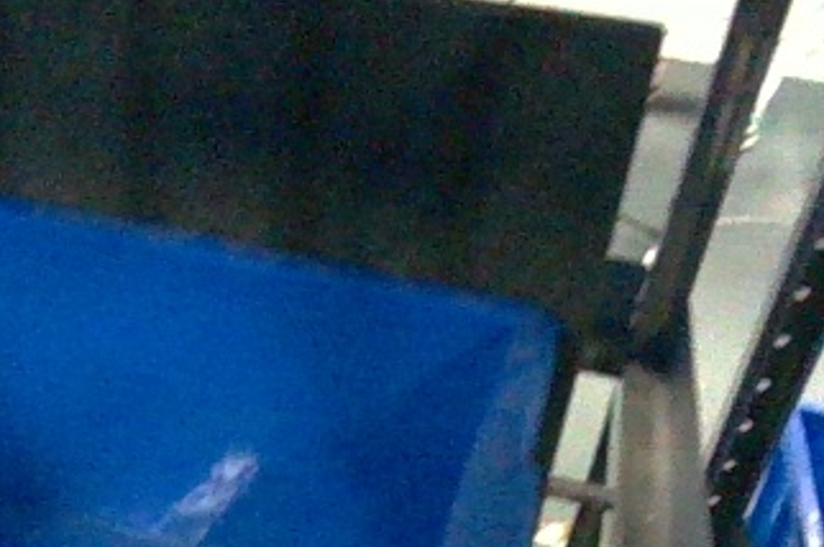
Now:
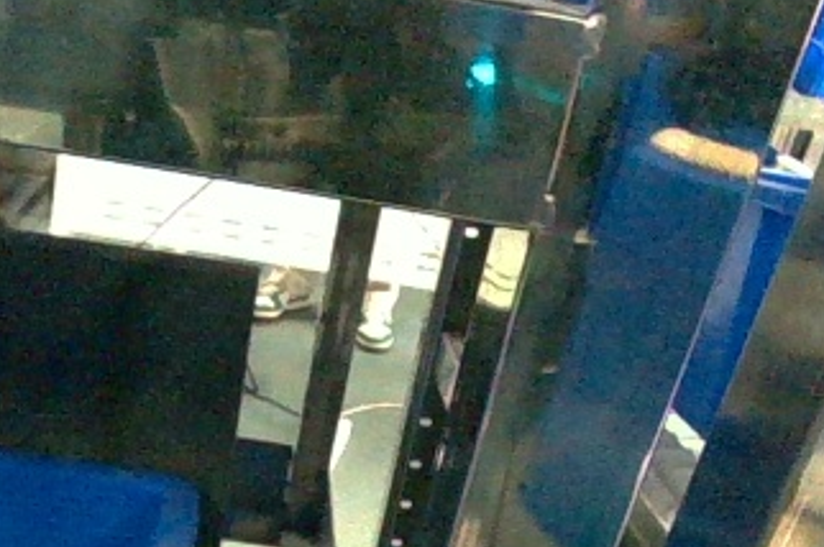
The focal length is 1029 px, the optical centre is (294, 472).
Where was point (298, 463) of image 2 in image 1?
[655, 279]
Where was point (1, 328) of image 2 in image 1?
[329, 108]
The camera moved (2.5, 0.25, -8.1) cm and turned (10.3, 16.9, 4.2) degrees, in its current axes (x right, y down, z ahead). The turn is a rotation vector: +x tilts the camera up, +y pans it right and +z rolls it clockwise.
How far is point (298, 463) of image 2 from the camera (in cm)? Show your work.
In image 1: (655, 279)
Lens distortion: small
Corrected for the turn = (655, 279) rotated by (-10.3, -16.9, -4.2) degrees = (327, 459)
Shift in x = 327 - 298 = 29 px
Pixels from centre = 327 - 294 = 33 px
Depth = (focal length · move right - pixels from centre · move ahead) / shift = (1029 · 2.5 - 33 · (-8.1)) / 29 = (2572.5 - (-267.3)) / 29 = 2839.8 / 29 = 97.9 cm
